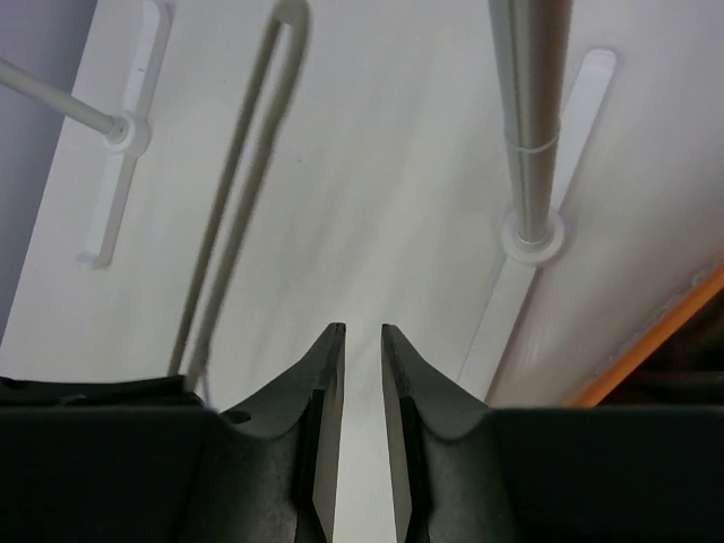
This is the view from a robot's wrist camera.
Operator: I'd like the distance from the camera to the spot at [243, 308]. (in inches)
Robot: Depth: 20.3 inches.
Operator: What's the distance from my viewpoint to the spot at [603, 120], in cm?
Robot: 41.8 centimeters or so.
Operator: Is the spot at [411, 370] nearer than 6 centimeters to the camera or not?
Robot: no
